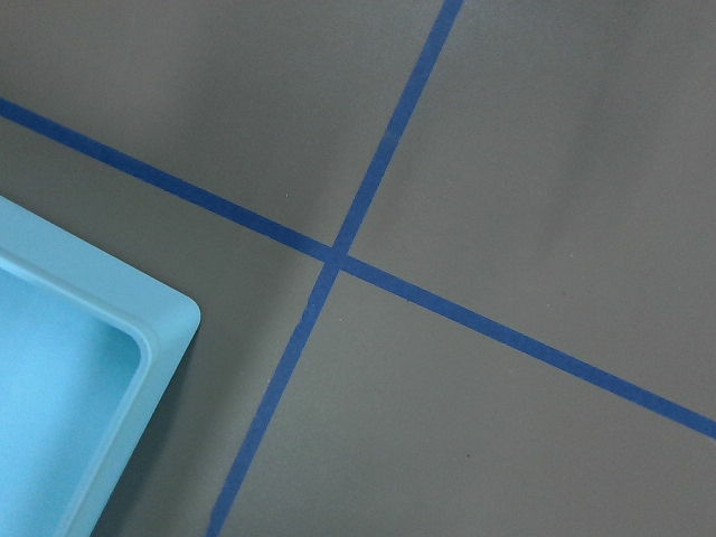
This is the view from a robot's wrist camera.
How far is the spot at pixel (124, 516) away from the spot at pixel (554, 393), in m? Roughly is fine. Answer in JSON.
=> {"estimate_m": 0.28}
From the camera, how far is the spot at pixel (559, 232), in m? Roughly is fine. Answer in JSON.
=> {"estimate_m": 0.31}
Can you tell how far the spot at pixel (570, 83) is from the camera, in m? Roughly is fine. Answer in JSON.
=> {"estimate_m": 0.31}
